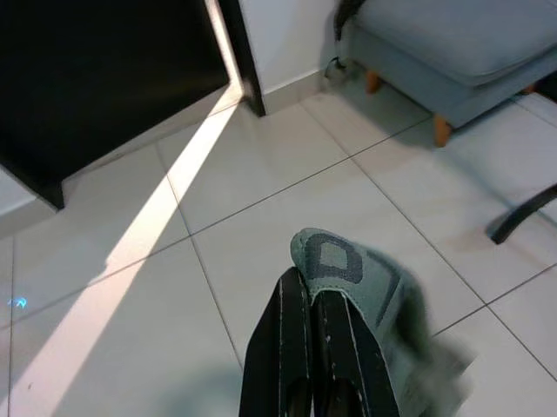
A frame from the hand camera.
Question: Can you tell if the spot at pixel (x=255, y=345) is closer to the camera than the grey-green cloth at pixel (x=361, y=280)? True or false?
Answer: true

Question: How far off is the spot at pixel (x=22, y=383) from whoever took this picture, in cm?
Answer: 88.6 centimetres

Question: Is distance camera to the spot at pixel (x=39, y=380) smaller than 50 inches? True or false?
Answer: true

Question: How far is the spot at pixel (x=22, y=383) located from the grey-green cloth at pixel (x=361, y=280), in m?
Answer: 1.107 metres

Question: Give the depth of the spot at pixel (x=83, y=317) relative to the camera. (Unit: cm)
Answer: 96.5 centimetres

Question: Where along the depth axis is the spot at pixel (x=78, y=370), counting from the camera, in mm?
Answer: 878 millimetres

